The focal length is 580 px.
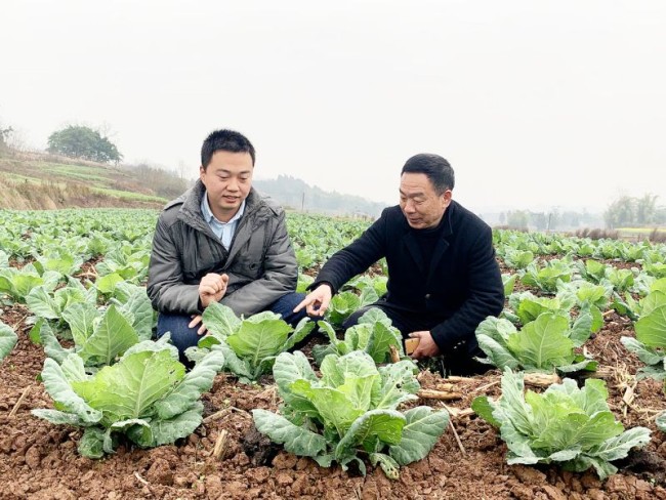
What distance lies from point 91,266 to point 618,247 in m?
9.15

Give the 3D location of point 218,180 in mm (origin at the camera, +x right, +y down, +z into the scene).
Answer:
(-645, -390, 3248)

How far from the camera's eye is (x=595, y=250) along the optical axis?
36.1 feet

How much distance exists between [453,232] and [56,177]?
157ft

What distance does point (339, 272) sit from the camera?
3.55 m

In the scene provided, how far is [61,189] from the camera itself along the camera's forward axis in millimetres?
35438

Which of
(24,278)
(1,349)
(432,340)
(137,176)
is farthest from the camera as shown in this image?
(137,176)

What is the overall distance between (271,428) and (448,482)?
2.02 feet

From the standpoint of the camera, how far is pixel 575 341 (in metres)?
3.24

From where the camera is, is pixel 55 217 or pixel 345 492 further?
pixel 55 217

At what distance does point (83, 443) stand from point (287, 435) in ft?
2.36

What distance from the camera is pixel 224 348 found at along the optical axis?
111 inches

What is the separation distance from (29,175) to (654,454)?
47.5m

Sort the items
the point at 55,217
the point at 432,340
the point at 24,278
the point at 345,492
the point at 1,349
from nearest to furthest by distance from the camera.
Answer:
the point at 345,492, the point at 1,349, the point at 432,340, the point at 24,278, the point at 55,217

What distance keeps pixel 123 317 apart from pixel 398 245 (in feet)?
5.75

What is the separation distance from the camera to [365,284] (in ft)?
17.1

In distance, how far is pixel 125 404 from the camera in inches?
79.0

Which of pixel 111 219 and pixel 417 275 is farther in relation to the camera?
pixel 111 219

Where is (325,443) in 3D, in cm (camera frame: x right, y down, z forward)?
(-3, 65, 195)

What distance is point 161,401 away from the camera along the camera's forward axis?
2.12m

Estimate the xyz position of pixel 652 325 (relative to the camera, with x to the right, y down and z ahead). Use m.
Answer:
(1.58, 0.37, 2.85)

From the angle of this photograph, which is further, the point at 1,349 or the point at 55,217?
the point at 55,217

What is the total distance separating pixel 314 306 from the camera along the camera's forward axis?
3.35 metres
